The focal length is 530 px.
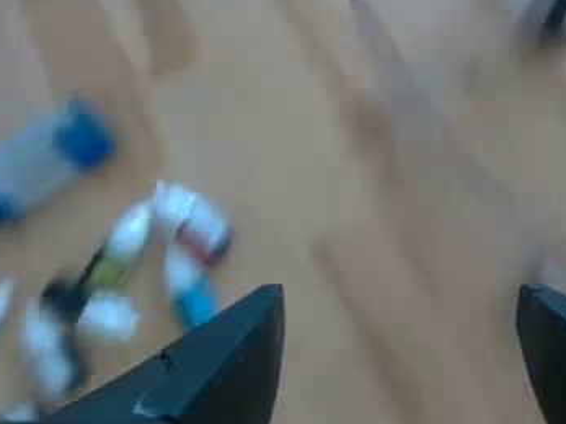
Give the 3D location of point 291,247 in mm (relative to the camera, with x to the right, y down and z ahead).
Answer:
(5, 18, 282)

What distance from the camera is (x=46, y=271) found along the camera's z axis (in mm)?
298

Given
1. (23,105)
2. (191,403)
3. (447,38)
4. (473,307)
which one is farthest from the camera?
(23,105)

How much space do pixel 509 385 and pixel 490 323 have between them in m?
0.03

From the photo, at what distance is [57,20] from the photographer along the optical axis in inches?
13.43

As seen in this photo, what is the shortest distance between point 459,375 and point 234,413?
20.5cm

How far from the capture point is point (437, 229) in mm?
272

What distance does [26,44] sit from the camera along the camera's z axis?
13.36 inches

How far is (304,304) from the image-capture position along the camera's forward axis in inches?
10.73

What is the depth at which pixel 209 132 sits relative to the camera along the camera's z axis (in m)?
0.31

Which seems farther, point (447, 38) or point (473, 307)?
point (447, 38)

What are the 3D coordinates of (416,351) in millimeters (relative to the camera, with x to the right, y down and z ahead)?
(67, 70, 257)

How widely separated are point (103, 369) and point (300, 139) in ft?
0.51

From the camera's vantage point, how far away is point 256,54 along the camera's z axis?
1.036 feet

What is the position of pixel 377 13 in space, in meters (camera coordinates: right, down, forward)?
(0.057, -0.117, 0.312)

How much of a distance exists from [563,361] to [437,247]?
19.1cm

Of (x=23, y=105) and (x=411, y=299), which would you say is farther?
(x=23, y=105)

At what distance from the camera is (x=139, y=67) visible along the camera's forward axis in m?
0.32

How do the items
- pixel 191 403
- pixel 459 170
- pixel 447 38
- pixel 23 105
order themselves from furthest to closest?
pixel 23 105
pixel 447 38
pixel 459 170
pixel 191 403

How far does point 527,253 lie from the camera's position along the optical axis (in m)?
0.26

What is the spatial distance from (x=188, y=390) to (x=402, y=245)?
220 millimetres

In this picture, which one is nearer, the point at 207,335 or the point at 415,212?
the point at 207,335

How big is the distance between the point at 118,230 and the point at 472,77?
0.688ft
